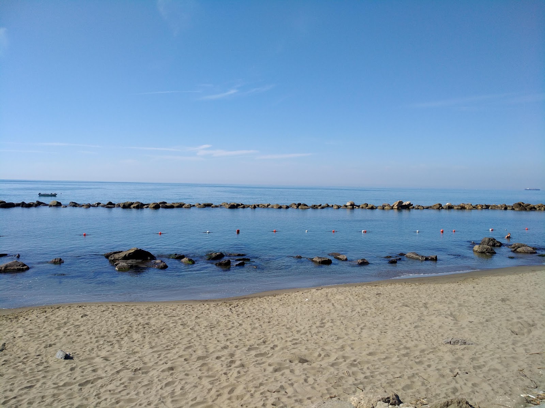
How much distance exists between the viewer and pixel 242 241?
30703mm

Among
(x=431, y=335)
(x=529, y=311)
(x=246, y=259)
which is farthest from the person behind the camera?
(x=246, y=259)

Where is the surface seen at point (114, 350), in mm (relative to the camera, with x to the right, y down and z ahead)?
(-4584, 4233, 8977)

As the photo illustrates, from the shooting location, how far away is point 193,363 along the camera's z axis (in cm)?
810

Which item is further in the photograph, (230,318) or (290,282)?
(290,282)

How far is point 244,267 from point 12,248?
19161 mm

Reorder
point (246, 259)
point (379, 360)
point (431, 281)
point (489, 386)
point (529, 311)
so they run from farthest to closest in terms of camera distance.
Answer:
point (246, 259)
point (431, 281)
point (529, 311)
point (379, 360)
point (489, 386)

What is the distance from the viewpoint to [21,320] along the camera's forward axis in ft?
37.5

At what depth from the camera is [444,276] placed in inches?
782

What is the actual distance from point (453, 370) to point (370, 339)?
2.35 metres

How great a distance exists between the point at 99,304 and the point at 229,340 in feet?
25.4

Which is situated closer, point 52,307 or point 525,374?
point 525,374

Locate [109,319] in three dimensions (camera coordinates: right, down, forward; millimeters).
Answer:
(-6078, 4306, 11555)

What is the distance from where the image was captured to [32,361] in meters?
8.26

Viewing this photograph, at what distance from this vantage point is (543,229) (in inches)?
1630

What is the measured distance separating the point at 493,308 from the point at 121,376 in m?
13.0

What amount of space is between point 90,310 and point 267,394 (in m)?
9.46

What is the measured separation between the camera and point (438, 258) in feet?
83.3

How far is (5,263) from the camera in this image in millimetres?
19500

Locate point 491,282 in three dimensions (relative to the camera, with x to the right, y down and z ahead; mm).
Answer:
(11915, 4259, 16844)

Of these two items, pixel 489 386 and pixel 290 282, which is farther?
pixel 290 282

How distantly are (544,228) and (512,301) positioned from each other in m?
40.0

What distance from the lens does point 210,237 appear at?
32.5 m
